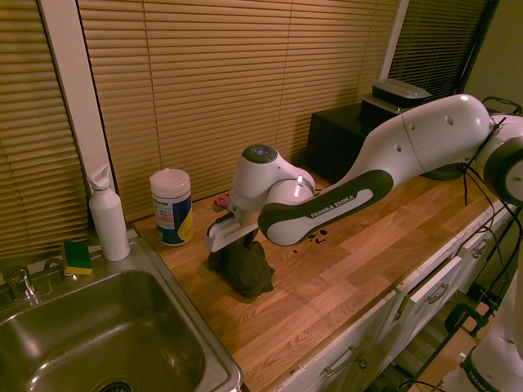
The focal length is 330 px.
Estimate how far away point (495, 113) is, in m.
0.552
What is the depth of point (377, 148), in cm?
54.5
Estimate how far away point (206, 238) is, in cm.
75.5
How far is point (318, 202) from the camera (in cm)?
56.9
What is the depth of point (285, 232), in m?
0.603
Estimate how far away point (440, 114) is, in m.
0.502
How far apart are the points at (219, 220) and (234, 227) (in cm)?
4.8
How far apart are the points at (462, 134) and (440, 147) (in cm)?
3.3
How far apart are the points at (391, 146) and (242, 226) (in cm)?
39.1
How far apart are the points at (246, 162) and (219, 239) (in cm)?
20.2
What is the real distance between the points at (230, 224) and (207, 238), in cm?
6.4
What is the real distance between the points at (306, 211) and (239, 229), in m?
0.242
